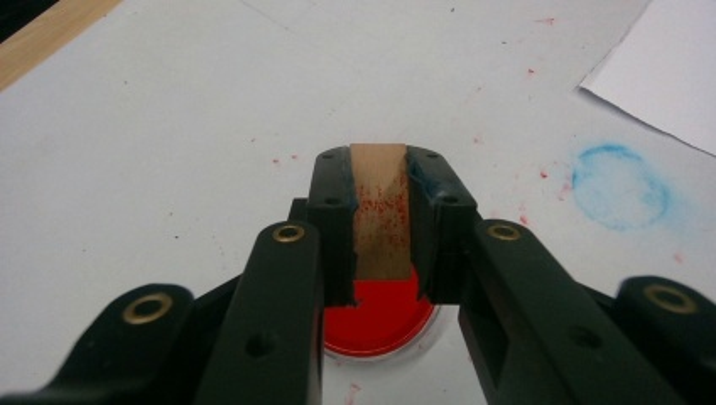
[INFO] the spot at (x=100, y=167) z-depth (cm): 25
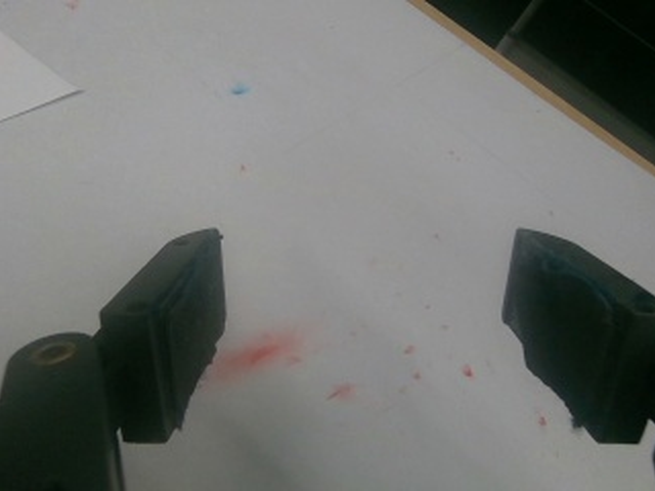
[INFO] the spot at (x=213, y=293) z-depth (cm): 9
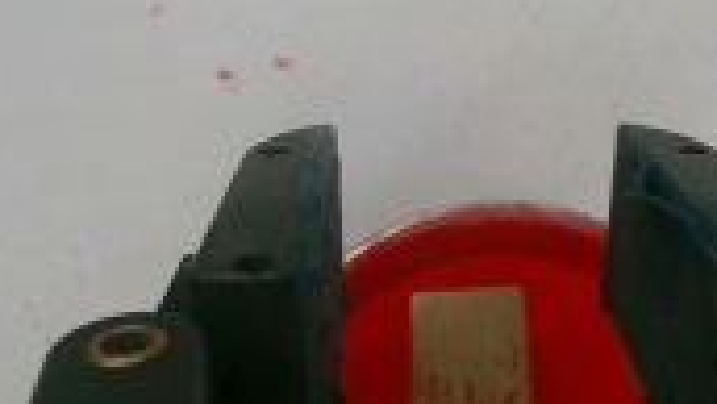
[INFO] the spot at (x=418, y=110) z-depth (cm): 17
